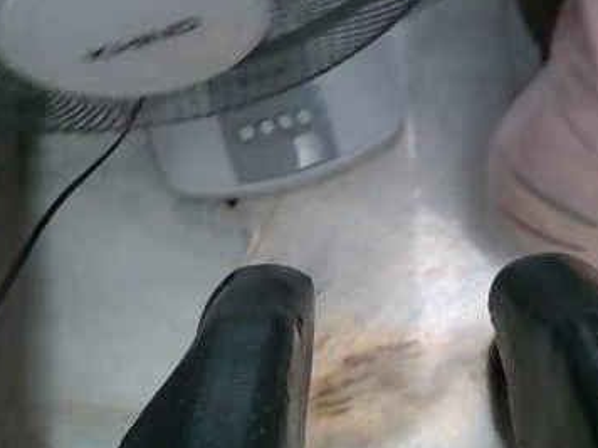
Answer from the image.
How far does the camera sit from the surface at 529,187? In centimetres, please.
The surface at 529,187 sits about 46.7 cm away.
Can you tell how far the surface at 205,39 is from the camera? In centimetres, please.
26.4 cm from the camera.
How far from the camera would you say the surface at 313,125 is? In centimetres, please.
About 62.1 cm from the camera.
Which is at a greater distance from the camera, the surface at 212,146 or the surface at 540,119?
It would be the surface at 212,146.
What is the distance between the surface at 205,39 and the surface at 540,119, measured point to point? In centimetres, please.
24.3 cm or so.
